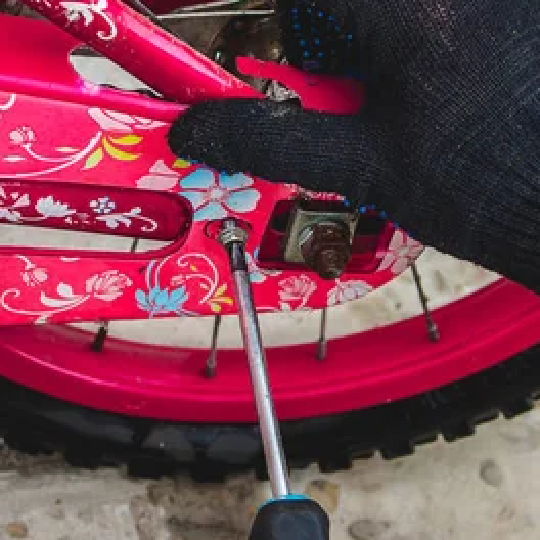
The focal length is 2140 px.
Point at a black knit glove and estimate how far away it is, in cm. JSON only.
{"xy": [457, 103], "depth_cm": 79.9}
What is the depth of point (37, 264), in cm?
89.9
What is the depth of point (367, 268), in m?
0.951
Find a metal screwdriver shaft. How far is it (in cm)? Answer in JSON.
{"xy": [256, 358], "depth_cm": 85.4}
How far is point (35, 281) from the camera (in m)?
0.904
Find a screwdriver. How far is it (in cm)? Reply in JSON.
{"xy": [287, 510], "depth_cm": 79.8}
